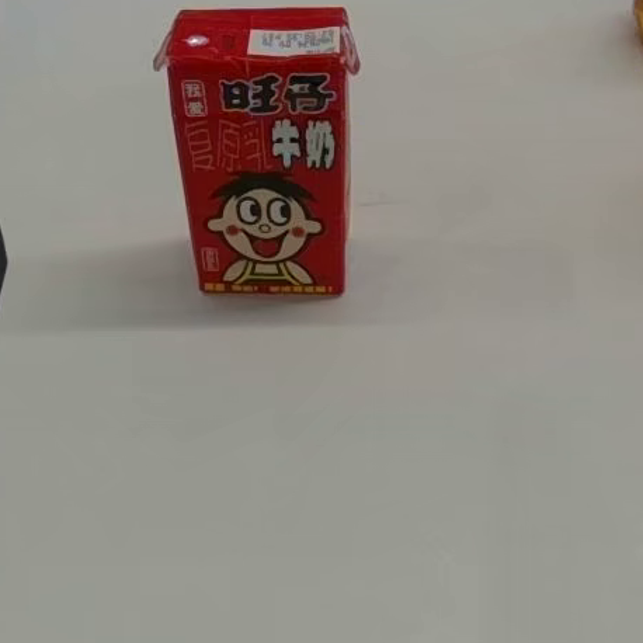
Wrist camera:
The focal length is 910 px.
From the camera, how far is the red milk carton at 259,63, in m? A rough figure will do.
Approximately 0.24 meters
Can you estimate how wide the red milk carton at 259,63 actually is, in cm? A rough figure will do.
Approximately 5 centimeters
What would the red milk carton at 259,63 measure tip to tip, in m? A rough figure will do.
Approximately 0.09 meters
